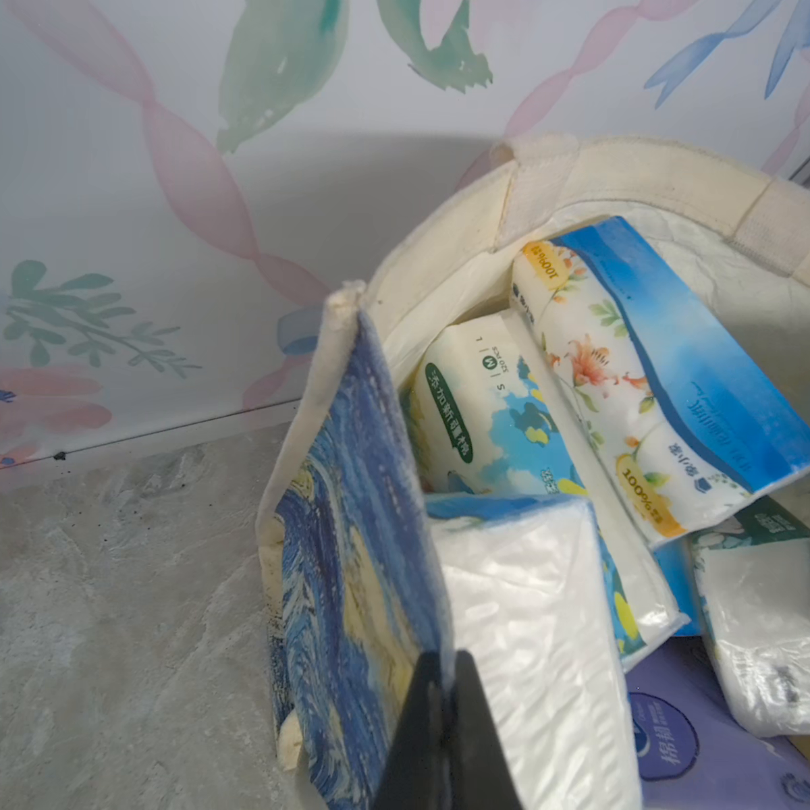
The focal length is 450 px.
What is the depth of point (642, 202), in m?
0.226
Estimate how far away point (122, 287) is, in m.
0.265
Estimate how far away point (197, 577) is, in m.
0.319
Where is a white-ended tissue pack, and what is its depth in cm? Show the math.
Position in the image: (696, 434)
Edge pixels: (579, 228), (741, 506)
Apparent size = sqrt((741 - 579)^2 + (506 - 228)^2) = 322 px
True size ≈ 13.0 cm
Depth = focal length * true size / apparent size = 450 * 13.0 / 322 = 18.2 cm
